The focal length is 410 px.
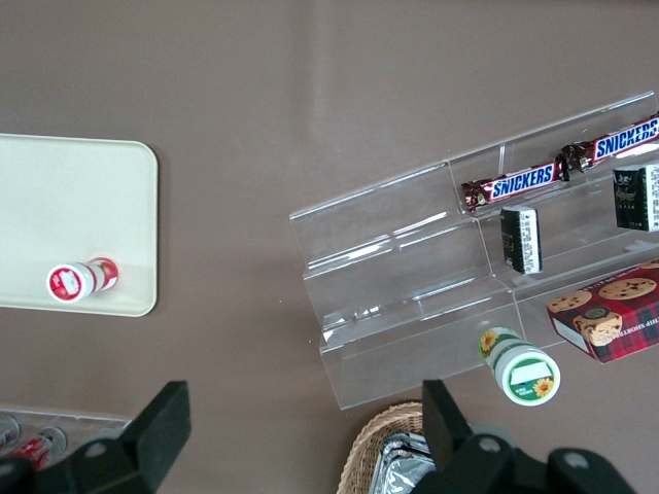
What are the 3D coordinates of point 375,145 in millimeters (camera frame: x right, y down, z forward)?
(55, -137, 569)

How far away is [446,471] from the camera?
91 millimetres

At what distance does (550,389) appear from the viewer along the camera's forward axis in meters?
0.338

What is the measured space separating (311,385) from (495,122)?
1.525ft

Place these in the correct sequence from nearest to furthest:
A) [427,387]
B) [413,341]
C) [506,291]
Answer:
1. [427,387]
2. [506,291]
3. [413,341]

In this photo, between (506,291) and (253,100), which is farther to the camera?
(253,100)

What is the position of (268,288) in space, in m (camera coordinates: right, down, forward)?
(-0.100, 0.066, 0.606)

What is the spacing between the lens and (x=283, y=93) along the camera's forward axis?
0.565 m

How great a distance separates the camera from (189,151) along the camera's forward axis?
58.3cm

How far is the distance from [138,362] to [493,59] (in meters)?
0.679

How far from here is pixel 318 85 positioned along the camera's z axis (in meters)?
0.561

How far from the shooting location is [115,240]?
23.88 inches

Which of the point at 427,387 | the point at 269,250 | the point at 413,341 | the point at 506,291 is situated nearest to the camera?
the point at 427,387

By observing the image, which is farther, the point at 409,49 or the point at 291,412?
the point at 291,412

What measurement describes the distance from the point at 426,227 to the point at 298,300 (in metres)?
0.215

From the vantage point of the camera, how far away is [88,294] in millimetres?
553

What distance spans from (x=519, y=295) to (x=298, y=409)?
370mm

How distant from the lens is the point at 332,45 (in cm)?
55.2

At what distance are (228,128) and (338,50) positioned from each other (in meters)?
0.184

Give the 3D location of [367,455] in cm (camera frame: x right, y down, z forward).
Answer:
(4.8, 32.7, 63.3)

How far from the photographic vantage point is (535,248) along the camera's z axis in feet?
1.477

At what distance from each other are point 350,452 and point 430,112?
49.7cm

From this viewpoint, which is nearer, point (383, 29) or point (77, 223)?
point (383, 29)
